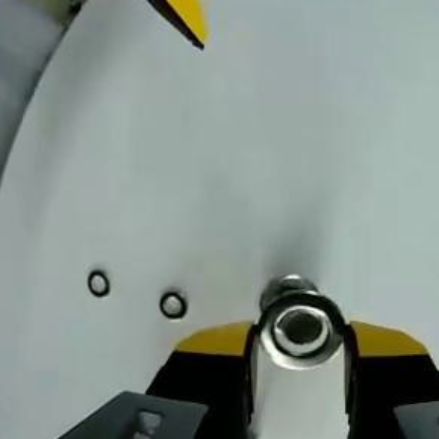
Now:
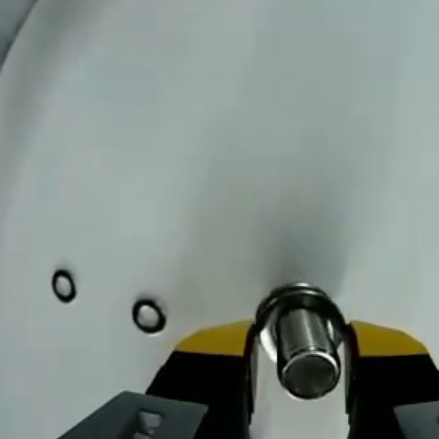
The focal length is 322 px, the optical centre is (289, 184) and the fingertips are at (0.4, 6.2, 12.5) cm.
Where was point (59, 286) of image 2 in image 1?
[94, 284]
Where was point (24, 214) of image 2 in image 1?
[58, 223]
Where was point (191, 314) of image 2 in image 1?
[209, 304]
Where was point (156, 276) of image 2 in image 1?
[178, 273]
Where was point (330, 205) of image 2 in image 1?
[325, 216]
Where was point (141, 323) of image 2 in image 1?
[166, 311]
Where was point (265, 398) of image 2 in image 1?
[263, 391]
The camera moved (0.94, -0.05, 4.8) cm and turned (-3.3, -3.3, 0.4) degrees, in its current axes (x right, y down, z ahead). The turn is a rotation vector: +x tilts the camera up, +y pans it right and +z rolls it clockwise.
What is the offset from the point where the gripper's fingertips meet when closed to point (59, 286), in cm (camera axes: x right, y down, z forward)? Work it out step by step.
Match in image 1: (94, 284)
Lens distortion: too large to triangulate
Depth by eye ≈ 14.0 cm
Right of the camera ≈ -12.9 cm
Down from the camera ≈ 5.8 cm
From the fingertips = (right, down, depth) − fingertips = (-12.9, 5.8, 14.0) − (0.4, 6.2, 12.5) = (-13.3, -0.4, 1.5) cm
Between the fingers? no
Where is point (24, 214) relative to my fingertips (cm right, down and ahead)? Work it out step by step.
Match in image 1: (58, 223)
Lens distortion: too large to triangulate
Depth by eye ≈ 14.4 cm
Right of the camera ≈ -15.9 cm
Down from the camera ≈ 1.8 cm
From the fingertips = (right, down, depth) − fingertips = (-15.9, 1.8, 14.4) − (0.4, 6.2, 12.5) = (-16.3, -4.4, 1.9) cm
Between the fingers? no
